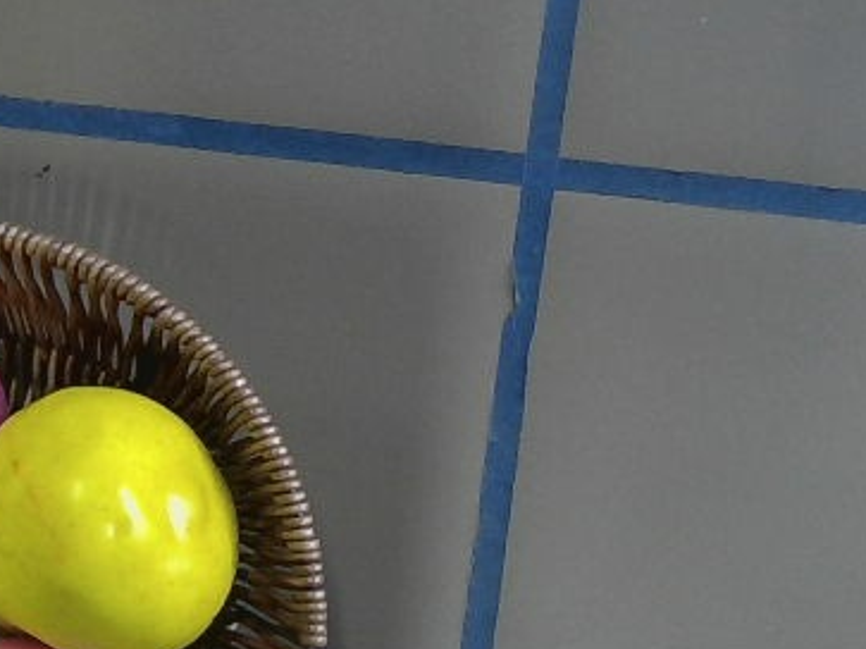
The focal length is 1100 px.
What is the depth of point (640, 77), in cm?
34.0
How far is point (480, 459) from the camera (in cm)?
34.8
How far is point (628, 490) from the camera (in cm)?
34.5
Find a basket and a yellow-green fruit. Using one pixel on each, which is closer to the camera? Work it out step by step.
Basket: pixel (60, 316), depth ≈ 33.4 cm
Yellow-green fruit: pixel (96, 542), depth ≈ 27.5 cm
Compare the depths: 27.5 < 33.4
Answer: yellow-green fruit
